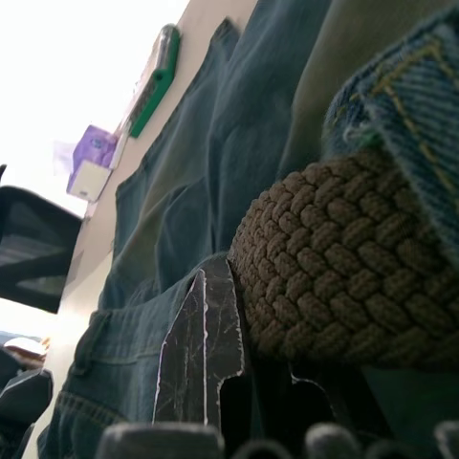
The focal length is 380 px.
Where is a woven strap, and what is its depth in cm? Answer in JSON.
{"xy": [344, 273], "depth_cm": 5.7}
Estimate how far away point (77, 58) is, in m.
0.887
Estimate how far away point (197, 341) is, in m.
0.061
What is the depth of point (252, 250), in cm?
7.3
